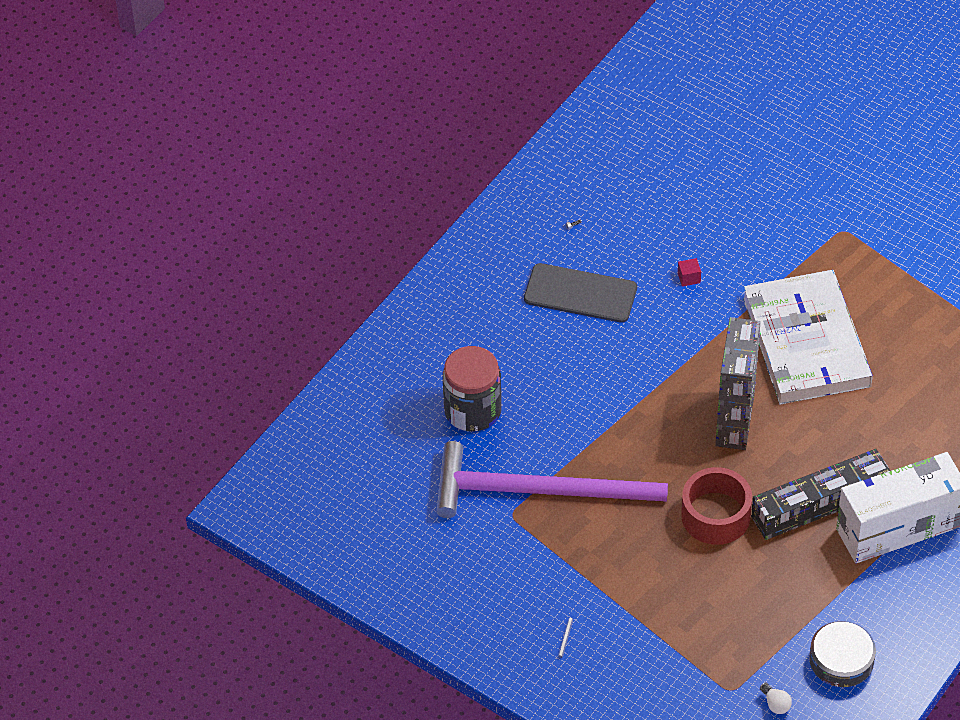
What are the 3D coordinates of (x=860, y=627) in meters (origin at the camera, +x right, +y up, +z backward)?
(0.498, -0.350, -4.067)

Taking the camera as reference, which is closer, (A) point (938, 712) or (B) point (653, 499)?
(B) point (653, 499)

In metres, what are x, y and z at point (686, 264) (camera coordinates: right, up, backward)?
(0.296, 0.137, -4.447)

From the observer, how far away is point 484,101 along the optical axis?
5.909 m

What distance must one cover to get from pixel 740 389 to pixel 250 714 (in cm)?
130.7

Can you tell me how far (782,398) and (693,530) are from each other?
0.849ft

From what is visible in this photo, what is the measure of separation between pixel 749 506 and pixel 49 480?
5.446 ft

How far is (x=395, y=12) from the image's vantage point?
605.2 centimetres

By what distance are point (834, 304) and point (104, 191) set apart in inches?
73.16

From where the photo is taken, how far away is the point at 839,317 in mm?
4383

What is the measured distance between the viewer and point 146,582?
527.1 cm

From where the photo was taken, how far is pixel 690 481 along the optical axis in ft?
13.762

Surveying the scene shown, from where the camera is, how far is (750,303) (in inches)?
173.26

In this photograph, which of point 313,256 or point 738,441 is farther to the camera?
point 313,256

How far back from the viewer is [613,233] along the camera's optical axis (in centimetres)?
451.9

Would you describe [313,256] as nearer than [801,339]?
No

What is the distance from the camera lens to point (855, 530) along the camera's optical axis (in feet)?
13.521
